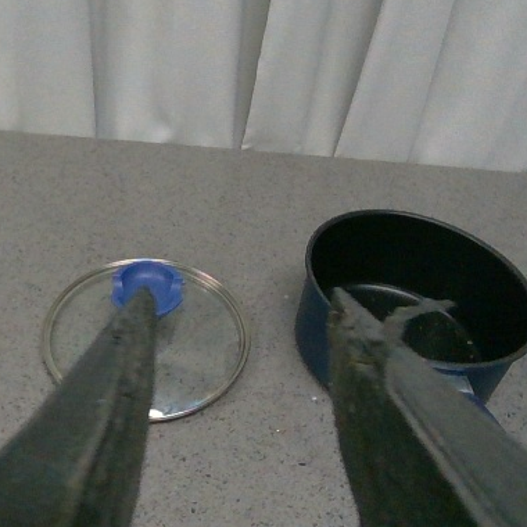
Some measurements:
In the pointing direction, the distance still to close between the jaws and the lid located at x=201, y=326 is 28 centimeters.
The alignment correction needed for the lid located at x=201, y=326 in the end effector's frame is 1 centimeter to the right and 26 centimeters down.
